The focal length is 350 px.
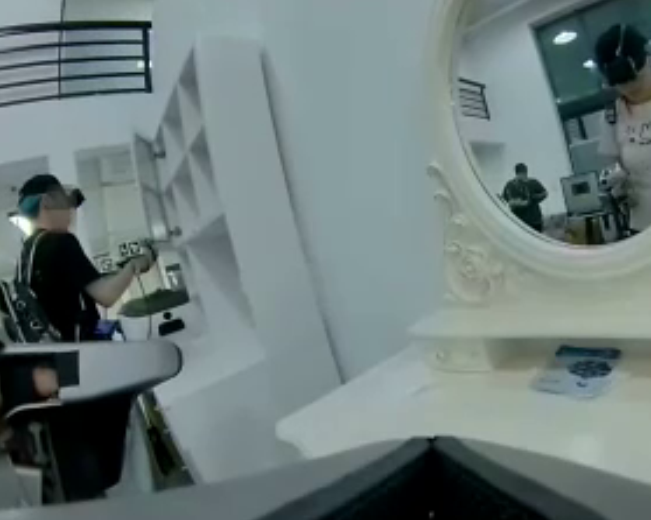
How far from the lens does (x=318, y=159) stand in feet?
3.682

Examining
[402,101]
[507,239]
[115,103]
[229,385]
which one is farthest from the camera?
[115,103]

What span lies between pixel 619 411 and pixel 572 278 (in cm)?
24.5

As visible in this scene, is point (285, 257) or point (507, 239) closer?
point (507, 239)

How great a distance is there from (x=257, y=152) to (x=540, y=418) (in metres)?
1.187

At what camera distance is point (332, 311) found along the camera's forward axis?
4.148 feet

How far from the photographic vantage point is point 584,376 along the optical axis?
16.88 inches

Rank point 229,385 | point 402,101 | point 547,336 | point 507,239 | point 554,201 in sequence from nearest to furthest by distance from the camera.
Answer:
point 547,336 < point 554,201 < point 507,239 < point 402,101 < point 229,385

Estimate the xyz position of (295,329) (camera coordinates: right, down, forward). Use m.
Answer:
(-0.111, 0.246, 1.271)

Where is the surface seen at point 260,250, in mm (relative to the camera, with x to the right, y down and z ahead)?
(-223, -31, 1243)

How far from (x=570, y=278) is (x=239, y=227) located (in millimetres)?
1010

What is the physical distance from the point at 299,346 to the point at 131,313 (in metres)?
1.624

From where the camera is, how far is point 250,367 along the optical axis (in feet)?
3.856

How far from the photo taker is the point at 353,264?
1084 mm

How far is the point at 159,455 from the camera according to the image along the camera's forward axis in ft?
7.183

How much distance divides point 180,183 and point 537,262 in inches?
68.22

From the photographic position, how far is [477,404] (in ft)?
1.617

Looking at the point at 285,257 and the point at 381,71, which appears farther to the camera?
the point at 285,257

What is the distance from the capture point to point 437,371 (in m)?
0.654

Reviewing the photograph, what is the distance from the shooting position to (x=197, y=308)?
204.0 cm

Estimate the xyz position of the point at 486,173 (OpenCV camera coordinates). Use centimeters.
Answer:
(30.9, -17.4, 63.1)

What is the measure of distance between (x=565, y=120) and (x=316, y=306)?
103.3 centimetres

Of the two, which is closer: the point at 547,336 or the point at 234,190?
the point at 547,336
